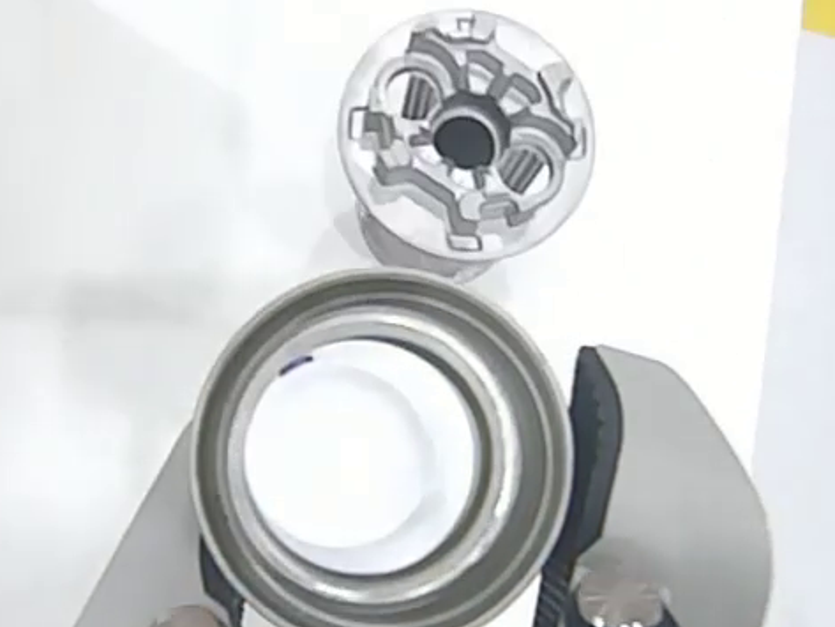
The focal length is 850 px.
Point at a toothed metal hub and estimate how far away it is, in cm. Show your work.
Position in the image: (465, 138)
Edge pixels: (431, 15), (503, 257)
Size in the image = √((503 − 431)² + (257 − 15)²) = 252 px
Real size ≈ 5.7 cm
Depth = focal length × real size ÷ size in the image = 850 × 5.7 ÷ 252 = 19.2 cm
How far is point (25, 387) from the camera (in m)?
0.235
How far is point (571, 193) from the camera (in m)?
0.194
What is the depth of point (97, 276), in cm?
23.9
